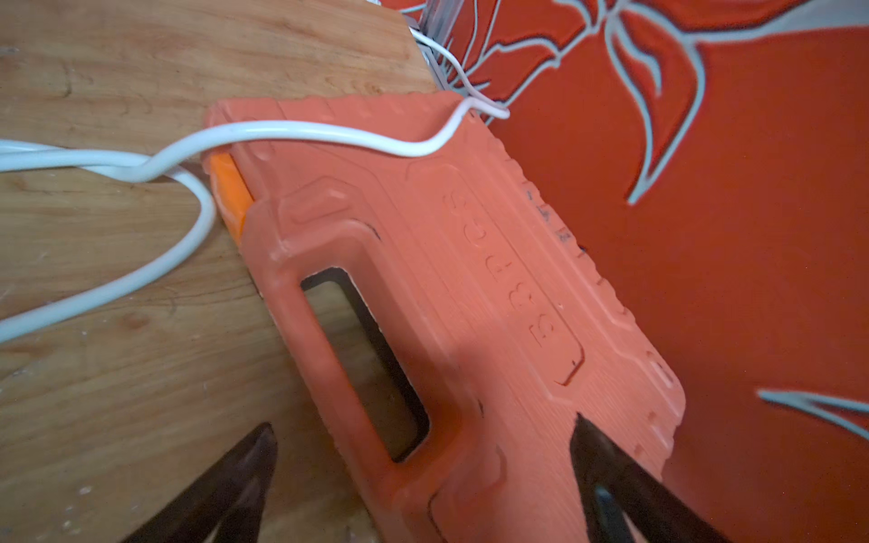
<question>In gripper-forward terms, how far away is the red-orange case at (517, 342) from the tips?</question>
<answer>6.2 cm</answer>
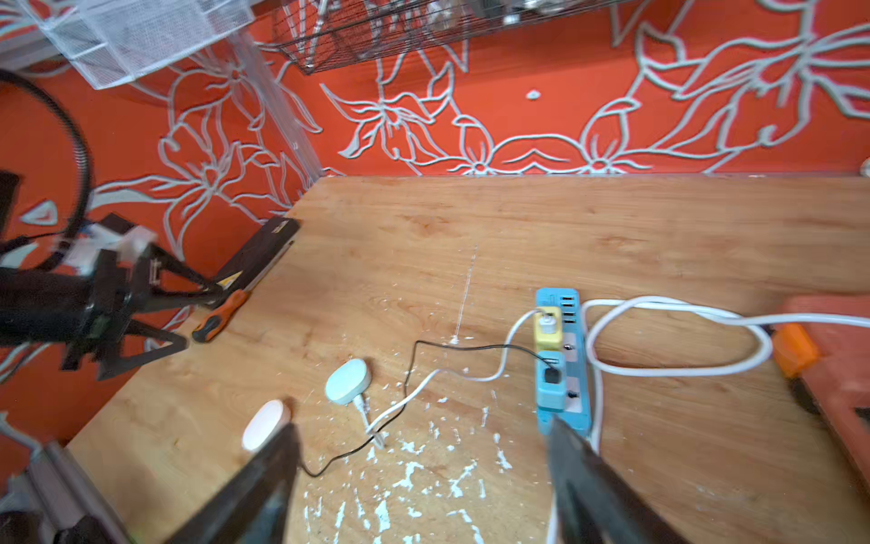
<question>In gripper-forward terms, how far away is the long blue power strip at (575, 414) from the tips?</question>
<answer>14.2 cm</answer>
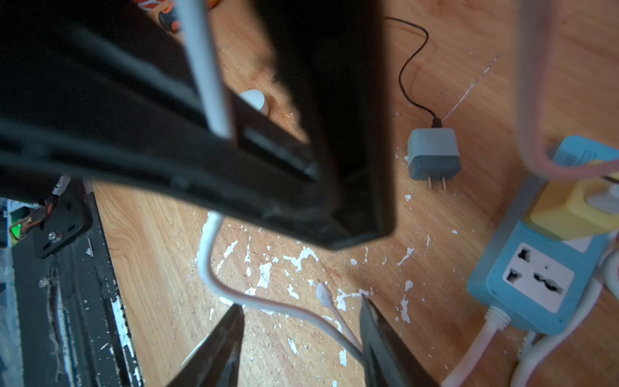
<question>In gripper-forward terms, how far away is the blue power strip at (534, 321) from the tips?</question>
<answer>3.7 cm</answer>
